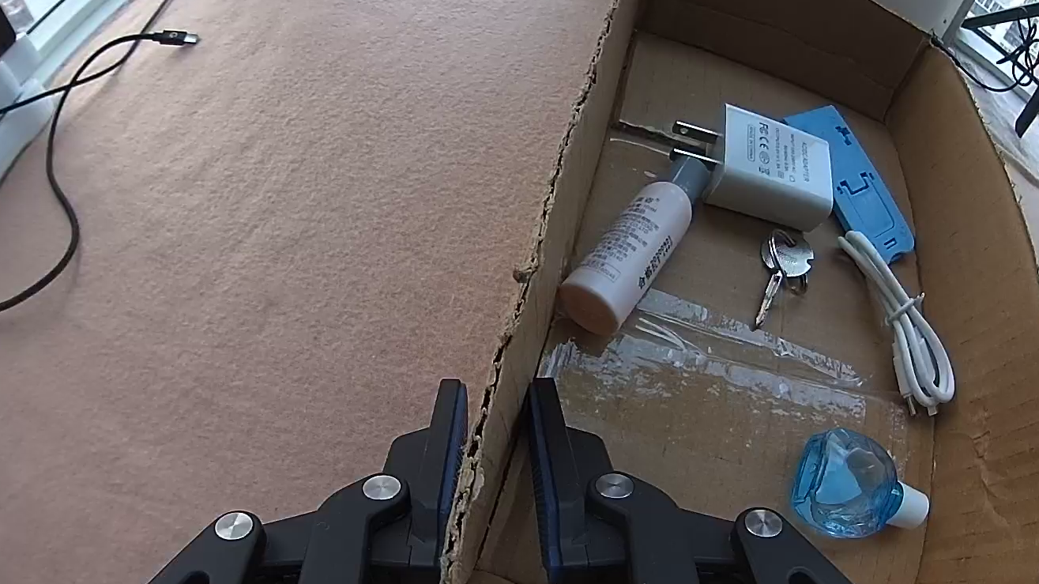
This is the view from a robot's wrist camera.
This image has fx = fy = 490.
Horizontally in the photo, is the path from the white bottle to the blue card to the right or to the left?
right
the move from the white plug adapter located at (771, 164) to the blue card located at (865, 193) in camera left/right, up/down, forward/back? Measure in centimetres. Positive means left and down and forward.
(-6.2, 0.4, 1.5)
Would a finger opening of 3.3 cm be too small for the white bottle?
No.
